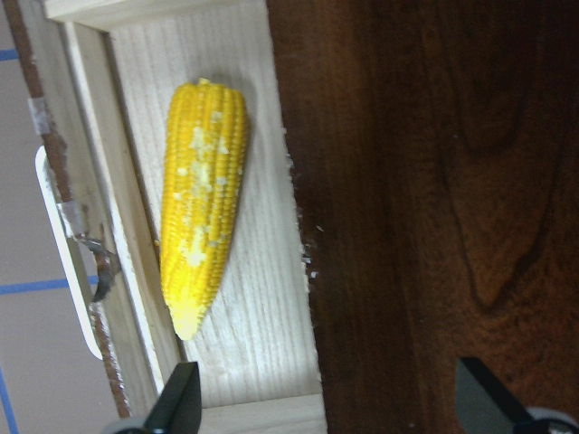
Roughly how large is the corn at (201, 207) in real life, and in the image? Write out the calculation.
Physical size: about 17.5 cm
Endpoints: (193, 335), (209, 83)
Size in pixels = sqrt((209 - 193)^2 + (335 - 83)^2) = 253 px
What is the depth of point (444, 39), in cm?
20.4
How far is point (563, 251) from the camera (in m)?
0.227
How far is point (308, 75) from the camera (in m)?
0.207
